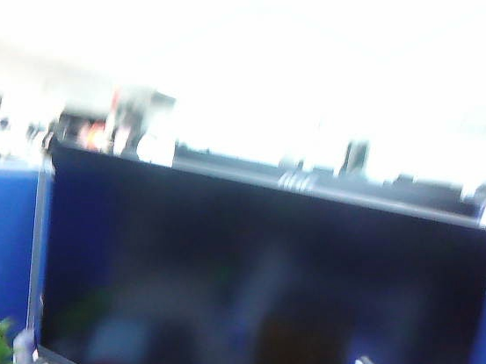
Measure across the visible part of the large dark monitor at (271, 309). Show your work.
Physical size ≈ 61.8 cm
Edges: (47, 268), (471, 346)
Size in the image = √((471 − 47)² + (346 − 268)²) = 431 px
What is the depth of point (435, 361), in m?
0.431
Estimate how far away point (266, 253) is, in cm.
49.9
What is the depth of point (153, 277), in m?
0.579
